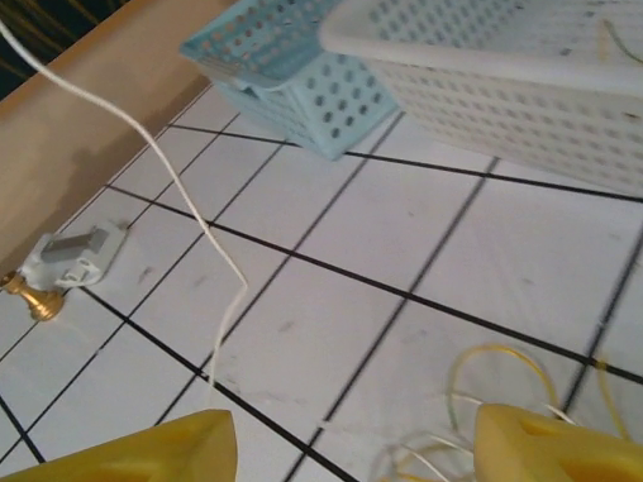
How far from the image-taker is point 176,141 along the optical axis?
555mm

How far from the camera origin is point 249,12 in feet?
1.67

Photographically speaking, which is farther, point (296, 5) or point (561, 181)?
point (296, 5)

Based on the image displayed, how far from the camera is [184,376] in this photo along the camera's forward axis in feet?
1.05

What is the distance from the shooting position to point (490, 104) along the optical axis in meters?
0.26

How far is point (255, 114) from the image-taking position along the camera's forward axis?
475 mm

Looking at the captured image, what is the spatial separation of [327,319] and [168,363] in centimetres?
11.5

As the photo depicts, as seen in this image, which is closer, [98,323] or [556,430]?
[556,430]

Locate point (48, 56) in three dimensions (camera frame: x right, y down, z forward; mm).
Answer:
(-300, -203, 561)

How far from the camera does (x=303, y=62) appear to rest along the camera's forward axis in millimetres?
543

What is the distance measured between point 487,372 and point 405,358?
43 mm

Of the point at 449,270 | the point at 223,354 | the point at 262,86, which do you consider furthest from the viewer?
the point at 262,86

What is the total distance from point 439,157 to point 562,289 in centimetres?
13.9

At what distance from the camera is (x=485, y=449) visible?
3.31 inches

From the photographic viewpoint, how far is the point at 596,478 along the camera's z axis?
69 mm

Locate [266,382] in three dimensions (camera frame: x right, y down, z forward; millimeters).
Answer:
(-32, 82, 290)

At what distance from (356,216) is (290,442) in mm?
157

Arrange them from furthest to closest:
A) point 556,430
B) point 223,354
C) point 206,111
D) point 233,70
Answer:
point 206,111 > point 233,70 > point 223,354 > point 556,430

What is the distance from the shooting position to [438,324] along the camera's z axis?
26.5cm

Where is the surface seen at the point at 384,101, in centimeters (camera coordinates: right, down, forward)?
(5.0, -11.1, 39.8)

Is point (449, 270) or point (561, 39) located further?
point (561, 39)

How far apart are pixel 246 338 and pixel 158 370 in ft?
0.22

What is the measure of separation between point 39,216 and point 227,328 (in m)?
0.38
